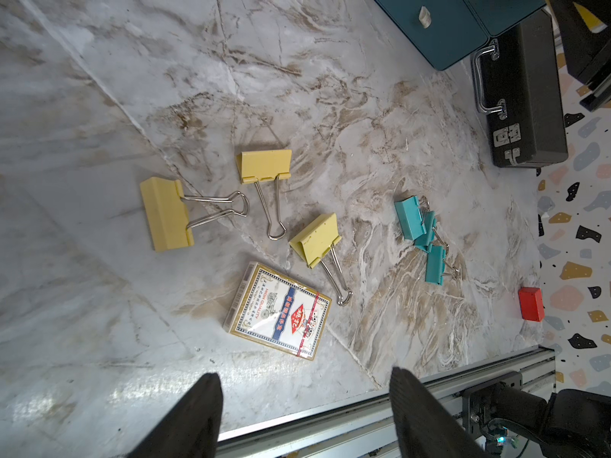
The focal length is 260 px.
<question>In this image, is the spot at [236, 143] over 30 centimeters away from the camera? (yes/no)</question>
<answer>no</answer>
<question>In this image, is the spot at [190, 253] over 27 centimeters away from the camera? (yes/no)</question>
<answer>no</answer>
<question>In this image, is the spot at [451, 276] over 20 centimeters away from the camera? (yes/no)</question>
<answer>yes</answer>
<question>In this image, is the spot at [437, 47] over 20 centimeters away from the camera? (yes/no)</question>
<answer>yes</answer>
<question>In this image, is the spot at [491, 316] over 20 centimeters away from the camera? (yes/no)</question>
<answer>yes</answer>
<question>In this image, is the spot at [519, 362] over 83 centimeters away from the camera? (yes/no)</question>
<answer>no</answer>
